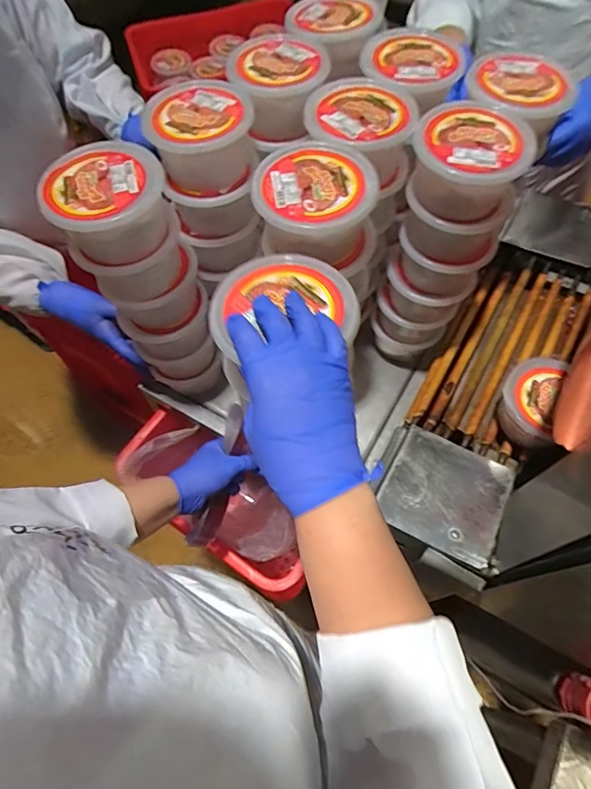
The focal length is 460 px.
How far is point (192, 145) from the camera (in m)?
0.498
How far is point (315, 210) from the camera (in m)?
0.436
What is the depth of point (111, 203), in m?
0.443
